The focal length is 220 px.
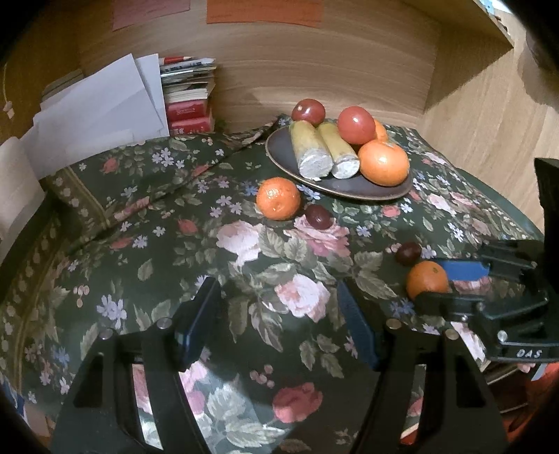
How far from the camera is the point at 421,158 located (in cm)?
32.2

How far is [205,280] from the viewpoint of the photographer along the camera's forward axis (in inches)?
4.20

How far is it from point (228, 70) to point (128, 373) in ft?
1.370

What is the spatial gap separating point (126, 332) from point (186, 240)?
0.087 meters

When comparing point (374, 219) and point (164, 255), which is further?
point (374, 219)

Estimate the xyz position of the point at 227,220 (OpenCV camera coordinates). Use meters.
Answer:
(-0.046, -0.005, 0.187)

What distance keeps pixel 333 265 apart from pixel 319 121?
0.724 ft

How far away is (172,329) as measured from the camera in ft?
0.219

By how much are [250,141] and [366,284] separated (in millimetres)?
239

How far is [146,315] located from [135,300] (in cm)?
1.4

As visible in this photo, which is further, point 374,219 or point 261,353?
point 374,219

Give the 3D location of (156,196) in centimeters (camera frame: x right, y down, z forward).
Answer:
(-12.8, -3.1, 19.5)

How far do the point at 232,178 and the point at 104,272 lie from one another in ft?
0.536

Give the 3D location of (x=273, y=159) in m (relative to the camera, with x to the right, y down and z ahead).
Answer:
(-0.006, -0.071, 0.224)

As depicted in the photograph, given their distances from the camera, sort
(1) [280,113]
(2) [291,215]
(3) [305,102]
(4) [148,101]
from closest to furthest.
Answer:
(2) [291,215] < (4) [148,101] < (3) [305,102] < (1) [280,113]

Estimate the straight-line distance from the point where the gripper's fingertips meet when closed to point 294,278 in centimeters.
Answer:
1.7

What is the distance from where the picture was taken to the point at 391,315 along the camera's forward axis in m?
0.122

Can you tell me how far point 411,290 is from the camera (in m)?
0.127

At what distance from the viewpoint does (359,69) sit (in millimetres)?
333

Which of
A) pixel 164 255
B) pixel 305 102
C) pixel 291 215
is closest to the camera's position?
pixel 164 255

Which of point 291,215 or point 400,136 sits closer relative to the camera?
point 291,215

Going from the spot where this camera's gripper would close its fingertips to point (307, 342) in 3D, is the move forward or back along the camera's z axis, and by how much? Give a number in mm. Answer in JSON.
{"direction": "back", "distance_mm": 22}

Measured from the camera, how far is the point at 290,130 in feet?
0.889

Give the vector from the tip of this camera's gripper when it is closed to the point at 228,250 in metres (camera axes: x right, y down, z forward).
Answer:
(-0.038, -0.016, 0.026)

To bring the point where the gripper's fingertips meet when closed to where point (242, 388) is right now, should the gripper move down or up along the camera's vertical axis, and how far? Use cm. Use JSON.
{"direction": "down", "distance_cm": 5.2}

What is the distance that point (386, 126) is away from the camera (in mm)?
416

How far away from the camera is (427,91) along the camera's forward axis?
1.211 ft
